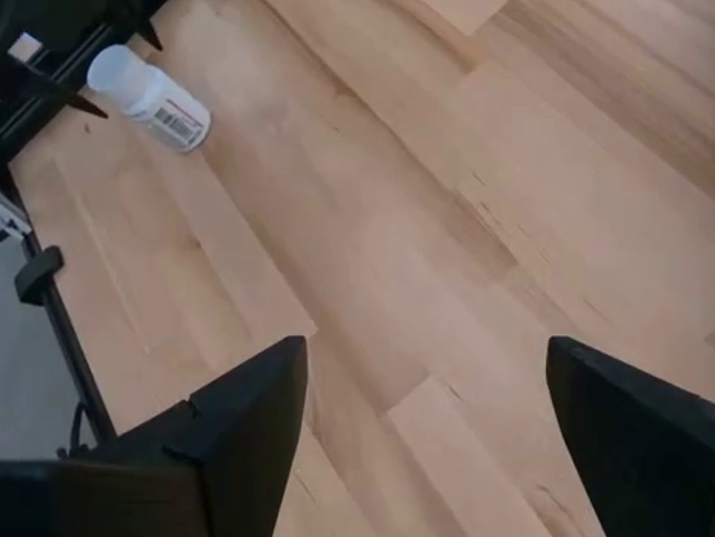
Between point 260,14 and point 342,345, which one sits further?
point 260,14

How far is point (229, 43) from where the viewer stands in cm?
49.1

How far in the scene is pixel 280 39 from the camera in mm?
467

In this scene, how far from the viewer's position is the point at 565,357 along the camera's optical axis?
96 mm

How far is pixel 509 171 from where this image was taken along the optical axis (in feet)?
1.133

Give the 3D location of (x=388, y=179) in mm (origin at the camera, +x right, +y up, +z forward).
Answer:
(24, 68, 383)

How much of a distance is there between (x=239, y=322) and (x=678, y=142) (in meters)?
0.337

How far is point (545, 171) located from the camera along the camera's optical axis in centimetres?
33.5

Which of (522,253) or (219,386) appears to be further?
(522,253)

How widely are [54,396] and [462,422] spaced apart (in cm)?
38.2

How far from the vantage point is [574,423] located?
0.092m

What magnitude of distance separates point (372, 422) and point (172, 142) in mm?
302

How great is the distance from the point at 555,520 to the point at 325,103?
34.9cm

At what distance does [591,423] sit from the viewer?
8.6 cm

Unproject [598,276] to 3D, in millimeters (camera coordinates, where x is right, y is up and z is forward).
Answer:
(151, -5, 305)

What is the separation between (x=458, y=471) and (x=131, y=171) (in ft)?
1.336

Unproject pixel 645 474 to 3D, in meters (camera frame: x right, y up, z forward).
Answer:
(0.043, -0.031, 0.072)

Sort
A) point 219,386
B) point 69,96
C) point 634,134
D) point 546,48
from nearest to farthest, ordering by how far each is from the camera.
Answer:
point 219,386 < point 634,134 < point 546,48 < point 69,96

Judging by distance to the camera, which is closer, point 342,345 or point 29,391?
point 342,345

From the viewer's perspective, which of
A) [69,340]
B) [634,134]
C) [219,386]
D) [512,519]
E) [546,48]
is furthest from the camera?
[69,340]

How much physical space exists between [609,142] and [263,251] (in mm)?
268

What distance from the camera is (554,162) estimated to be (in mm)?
334

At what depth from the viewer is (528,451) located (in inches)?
11.63
